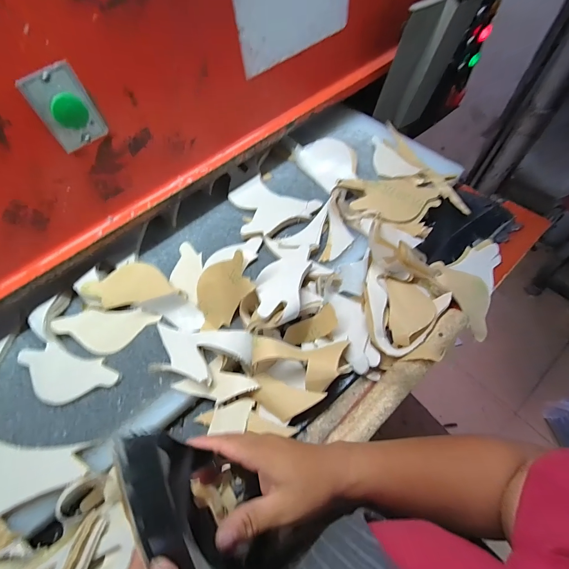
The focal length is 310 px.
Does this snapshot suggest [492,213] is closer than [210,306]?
No

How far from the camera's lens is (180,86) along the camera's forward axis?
18.25 inches

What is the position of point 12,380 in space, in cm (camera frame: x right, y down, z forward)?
(-42.6, 15.1, 48.9)

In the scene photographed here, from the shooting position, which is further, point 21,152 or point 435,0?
point 435,0

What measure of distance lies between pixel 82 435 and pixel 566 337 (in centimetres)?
179.8

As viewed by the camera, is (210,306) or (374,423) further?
(210,306)

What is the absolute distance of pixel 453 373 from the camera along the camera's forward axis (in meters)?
1.508

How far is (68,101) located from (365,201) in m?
0.485

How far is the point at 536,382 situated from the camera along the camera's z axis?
136.2 centimetres

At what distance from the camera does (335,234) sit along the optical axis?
57.7 centimetres

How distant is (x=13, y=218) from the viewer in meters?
0.430

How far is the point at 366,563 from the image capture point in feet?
0.670

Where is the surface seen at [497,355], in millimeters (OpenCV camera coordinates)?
(987, 331, 1449)

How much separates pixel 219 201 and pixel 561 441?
153.5 centimetres

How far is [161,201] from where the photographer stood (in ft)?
1.790

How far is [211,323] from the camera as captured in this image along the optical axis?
1.686 feet

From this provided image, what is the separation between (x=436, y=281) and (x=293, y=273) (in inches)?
9.45

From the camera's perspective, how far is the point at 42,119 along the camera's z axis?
379 mm

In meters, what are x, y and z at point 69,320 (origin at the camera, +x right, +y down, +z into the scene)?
(-0.354, 0.060, 0.516)

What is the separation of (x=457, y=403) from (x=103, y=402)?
153.3cm

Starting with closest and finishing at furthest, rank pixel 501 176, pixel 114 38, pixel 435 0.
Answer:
pixel 114 38 → pixel 435 0 → pixel 501 176

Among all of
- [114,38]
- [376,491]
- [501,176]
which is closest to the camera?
[376,491]

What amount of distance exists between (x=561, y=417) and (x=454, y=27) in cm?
145.1
